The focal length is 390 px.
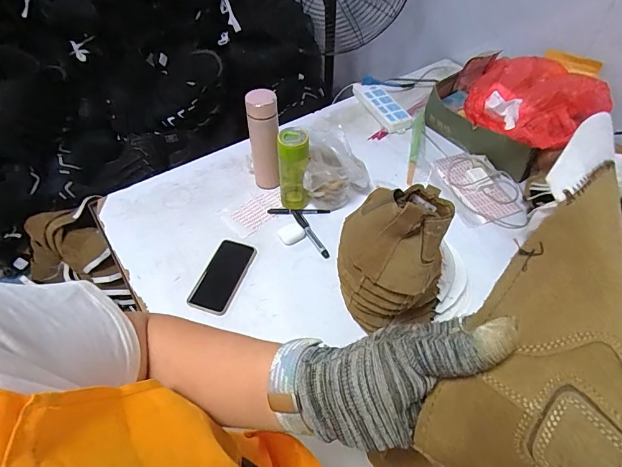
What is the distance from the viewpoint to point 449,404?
237mm

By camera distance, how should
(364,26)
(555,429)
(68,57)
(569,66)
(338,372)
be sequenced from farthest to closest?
(68,57), (364,26), (569,66), (338,372), (555,429)

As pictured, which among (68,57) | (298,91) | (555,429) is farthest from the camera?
(298,91)

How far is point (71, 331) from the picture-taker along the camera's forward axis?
10.37 inches

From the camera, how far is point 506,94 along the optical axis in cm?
101.2

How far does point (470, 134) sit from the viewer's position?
41.39 inches

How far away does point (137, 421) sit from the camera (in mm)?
238

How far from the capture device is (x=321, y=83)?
1934 mm

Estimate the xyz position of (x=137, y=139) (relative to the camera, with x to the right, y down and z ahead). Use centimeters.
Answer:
(-71.1, -38.3, 158.9)

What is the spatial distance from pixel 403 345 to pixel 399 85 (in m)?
1.24

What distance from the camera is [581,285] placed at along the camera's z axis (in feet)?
0.72

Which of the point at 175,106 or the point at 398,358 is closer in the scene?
the point at 398,358

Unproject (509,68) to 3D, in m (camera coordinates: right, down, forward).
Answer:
(0.550, -0.457, 1.076)

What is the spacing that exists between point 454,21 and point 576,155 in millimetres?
1490

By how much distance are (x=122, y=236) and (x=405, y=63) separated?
1295 millimetres

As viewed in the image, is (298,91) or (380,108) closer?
(380,108)

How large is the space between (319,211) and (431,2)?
3.247 feet

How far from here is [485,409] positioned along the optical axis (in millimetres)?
224

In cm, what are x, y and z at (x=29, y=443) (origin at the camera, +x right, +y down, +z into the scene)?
(-12.6, 9.4, 17.4)

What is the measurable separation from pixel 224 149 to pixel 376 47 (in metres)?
0.83

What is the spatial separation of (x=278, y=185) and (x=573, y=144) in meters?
0.78

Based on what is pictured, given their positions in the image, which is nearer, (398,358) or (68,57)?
(398,358)

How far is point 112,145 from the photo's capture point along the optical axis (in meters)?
1.60
